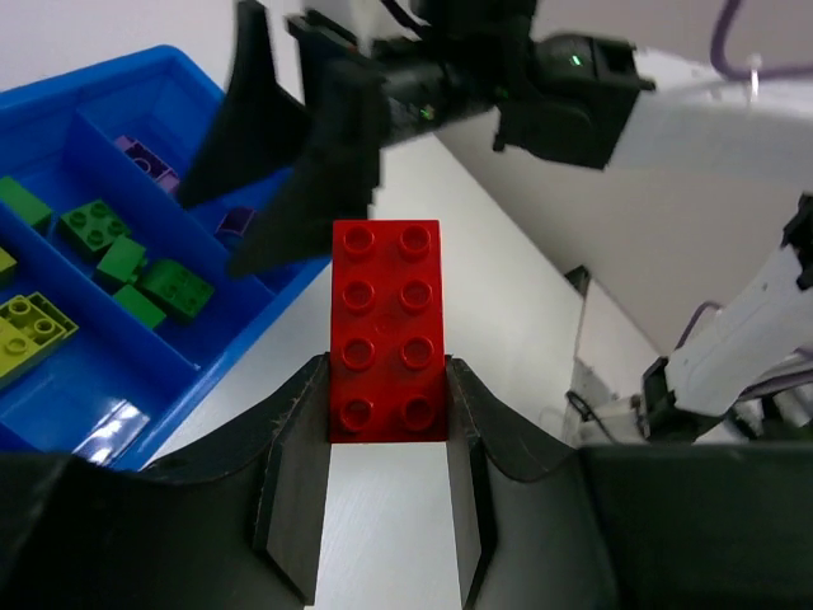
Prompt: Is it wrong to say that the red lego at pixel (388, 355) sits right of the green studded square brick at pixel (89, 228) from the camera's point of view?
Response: No.

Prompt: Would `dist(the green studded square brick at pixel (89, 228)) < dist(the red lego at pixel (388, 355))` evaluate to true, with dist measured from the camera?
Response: No.

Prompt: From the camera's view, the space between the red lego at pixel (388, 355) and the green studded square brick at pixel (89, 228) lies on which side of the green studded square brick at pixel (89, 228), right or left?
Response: Right.

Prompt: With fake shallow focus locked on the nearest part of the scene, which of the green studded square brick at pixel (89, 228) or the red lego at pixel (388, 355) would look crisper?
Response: The red lego.

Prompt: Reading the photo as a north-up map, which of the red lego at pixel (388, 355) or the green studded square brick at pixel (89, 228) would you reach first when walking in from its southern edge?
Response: The red lego.

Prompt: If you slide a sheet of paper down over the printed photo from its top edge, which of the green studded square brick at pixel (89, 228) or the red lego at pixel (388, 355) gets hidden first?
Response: The green studded square brick.

